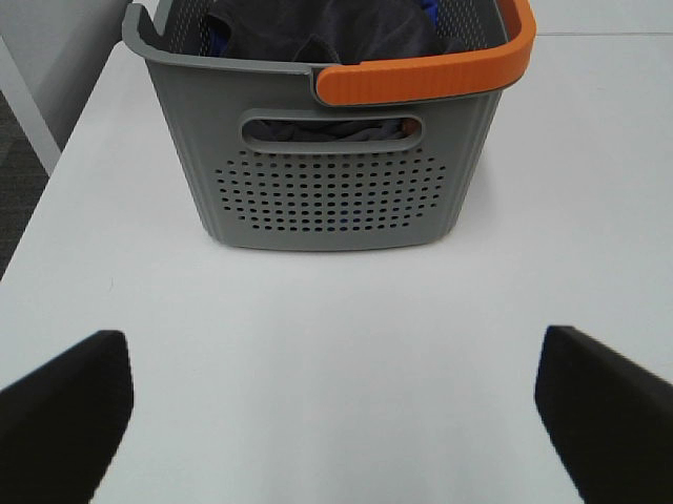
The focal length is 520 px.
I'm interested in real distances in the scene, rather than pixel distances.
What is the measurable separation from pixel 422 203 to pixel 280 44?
0.858 feet

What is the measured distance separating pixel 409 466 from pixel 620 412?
0.27m

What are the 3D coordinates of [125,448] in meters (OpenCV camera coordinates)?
(-0.136, 0.143, 0.340)

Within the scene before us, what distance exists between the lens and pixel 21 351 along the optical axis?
385mm

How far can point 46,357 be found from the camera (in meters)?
0.38

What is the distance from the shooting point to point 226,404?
36.0cm

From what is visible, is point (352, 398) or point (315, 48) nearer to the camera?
point (352, 398)

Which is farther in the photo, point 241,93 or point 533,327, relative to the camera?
point 533,327

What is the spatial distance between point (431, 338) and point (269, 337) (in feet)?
0.40

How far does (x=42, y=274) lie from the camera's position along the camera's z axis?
16.97 inches

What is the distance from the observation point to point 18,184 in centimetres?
144.4

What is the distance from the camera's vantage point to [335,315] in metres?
0.41

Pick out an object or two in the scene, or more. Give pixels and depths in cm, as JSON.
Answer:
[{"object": "bright blue cloth", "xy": [216, 40], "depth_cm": 52.4}]

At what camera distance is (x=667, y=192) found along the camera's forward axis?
50.2cm

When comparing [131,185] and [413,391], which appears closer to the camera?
[413,391]

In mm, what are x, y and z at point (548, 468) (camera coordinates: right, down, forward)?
(136, 153, 334)

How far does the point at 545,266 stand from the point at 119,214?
378 mm

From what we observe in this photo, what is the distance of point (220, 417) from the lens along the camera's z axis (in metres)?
0.35
